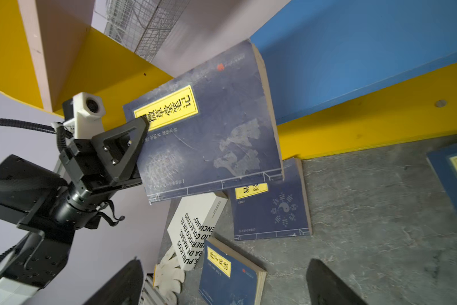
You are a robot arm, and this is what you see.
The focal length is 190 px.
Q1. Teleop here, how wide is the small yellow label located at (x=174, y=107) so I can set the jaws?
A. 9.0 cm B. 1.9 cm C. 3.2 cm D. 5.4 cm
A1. C

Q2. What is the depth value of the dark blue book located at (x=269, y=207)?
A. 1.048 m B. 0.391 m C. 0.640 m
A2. B

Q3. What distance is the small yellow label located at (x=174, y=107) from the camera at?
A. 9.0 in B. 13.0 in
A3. A

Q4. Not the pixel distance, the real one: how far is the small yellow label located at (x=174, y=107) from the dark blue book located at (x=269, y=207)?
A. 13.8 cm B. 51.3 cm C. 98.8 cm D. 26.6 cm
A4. D

